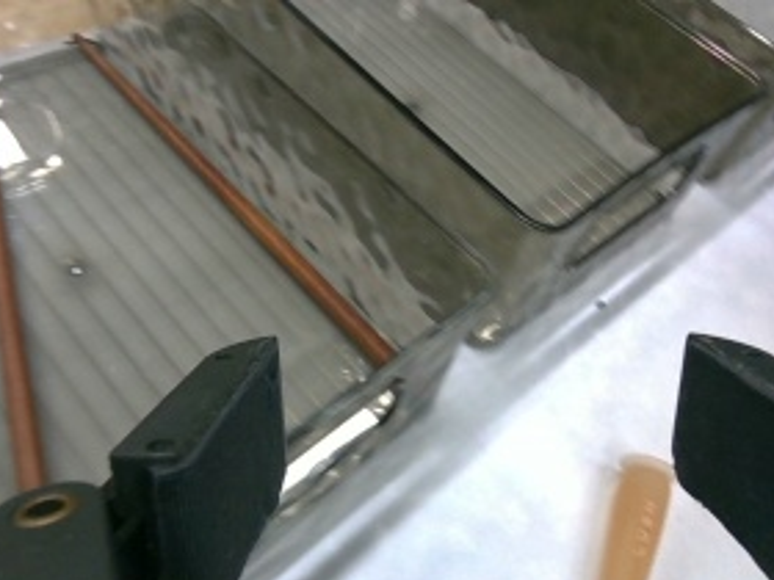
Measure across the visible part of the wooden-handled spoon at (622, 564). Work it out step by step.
Real size ≈ 1.6 cm
Edges: (601, 558), (649, 573)
Size in pixels = √((649 − 601)² + (573 − 558)²) = 50 px
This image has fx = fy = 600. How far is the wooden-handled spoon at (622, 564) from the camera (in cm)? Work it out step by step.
Depth = focal length × real size / size in pixels = 600 × 1.6 / 50 = 19.2 cm
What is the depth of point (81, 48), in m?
0.292
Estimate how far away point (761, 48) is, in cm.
27.5
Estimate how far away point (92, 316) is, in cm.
22.0
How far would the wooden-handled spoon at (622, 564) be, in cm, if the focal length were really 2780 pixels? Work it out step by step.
Depth = focal length × real size / size in pixels = 2780 × 1.6 / 50 = 89.0 cm
